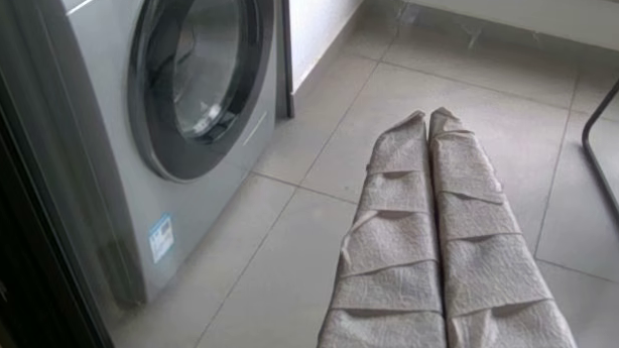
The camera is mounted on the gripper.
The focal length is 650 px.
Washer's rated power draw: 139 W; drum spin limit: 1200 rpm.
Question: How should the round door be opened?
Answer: Pull gently from its edge.

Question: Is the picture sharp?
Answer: No, it looks somewhat soft and blurry.

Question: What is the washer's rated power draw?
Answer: The washer's rated power draw is 139 W.

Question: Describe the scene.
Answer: A grey front-loading washing machine stands on the left on a floor of large grey tiles. Two gripper fingers wrapped in pale, textured material reach in from the bottom. A pale wall is behind, and a thin dark curved bar is at the right edge.

Question: Is the camera more than 3 feet away from pixel [594, 243]? Write 1 for yes and 0 for no.
Answer: 1

